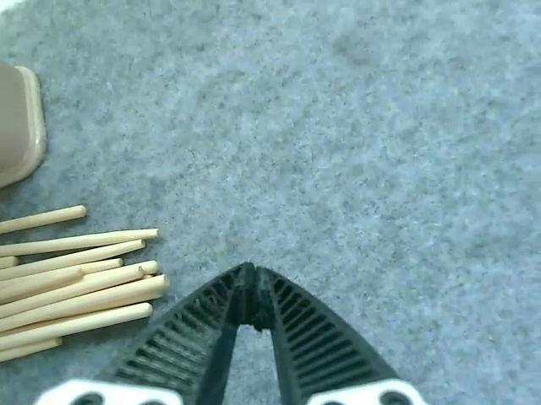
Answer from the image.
please estimate depth for the point at [449, 194]
Answer in mm. Digits only.
147

please estimate depth for the point at [102, 297]
Answer in mm. Digits only.
160

please estimate depth for the point at [96, 89]
Answer in mm. Digits only.
204

